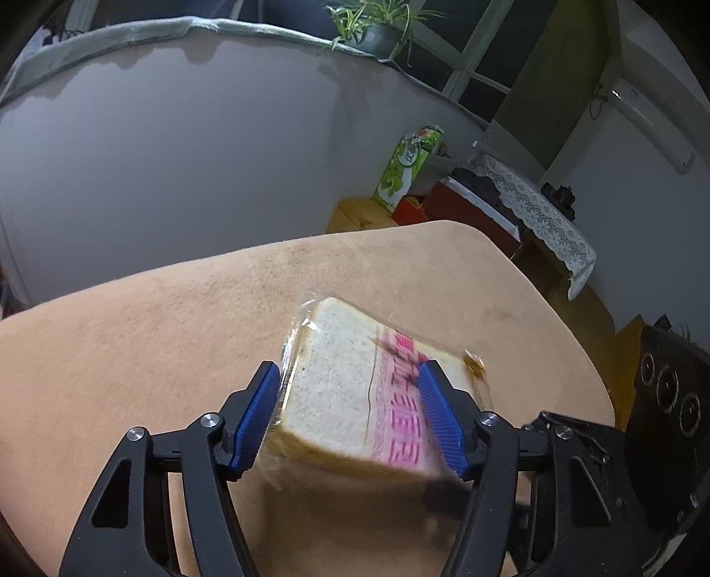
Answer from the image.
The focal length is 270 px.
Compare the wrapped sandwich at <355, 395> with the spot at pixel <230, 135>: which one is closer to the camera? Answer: The wrapped sandwich at <355, 395>.
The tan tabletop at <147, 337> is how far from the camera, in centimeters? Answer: 12.3cm.
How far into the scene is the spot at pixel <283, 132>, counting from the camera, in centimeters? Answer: 53.0cm.
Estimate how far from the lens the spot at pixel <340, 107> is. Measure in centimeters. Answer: 55.8cm.
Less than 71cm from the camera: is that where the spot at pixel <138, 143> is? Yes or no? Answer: Yes.
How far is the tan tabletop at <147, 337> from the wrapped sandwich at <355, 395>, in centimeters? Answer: 12.0cm.
